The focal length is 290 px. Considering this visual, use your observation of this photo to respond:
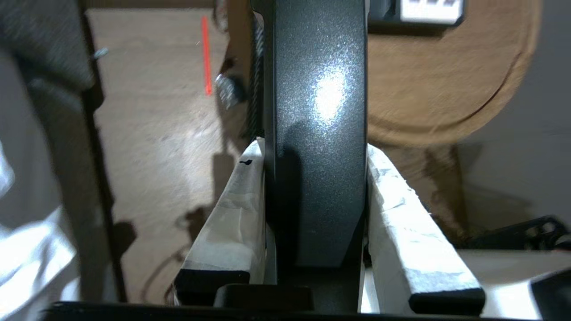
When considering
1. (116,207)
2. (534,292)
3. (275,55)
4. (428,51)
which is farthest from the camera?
(116,207)

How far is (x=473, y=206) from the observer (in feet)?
3.436

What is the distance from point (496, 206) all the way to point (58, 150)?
119.8 cm

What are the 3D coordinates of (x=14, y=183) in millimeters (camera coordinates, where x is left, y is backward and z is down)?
(326, -349, 23)

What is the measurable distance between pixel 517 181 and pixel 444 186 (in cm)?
22.8

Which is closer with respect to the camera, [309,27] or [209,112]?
[309,27]

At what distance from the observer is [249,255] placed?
0.062 metres

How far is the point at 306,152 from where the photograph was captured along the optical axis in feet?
0.293

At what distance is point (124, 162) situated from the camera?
30.40 inches

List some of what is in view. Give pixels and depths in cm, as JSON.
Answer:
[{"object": "handset", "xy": [319, 111], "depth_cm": 8.9}]

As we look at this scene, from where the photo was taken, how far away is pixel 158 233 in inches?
30.94

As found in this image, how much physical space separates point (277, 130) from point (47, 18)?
58.2 centimetres

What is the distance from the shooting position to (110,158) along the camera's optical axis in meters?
0.764

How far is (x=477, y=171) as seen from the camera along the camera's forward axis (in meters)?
1.003

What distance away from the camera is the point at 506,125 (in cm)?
88.0

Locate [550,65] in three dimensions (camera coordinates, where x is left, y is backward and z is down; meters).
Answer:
(-0.684, -0.745, -0.257)

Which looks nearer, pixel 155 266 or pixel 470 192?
pixel 155 266

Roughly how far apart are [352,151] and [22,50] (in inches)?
20.97
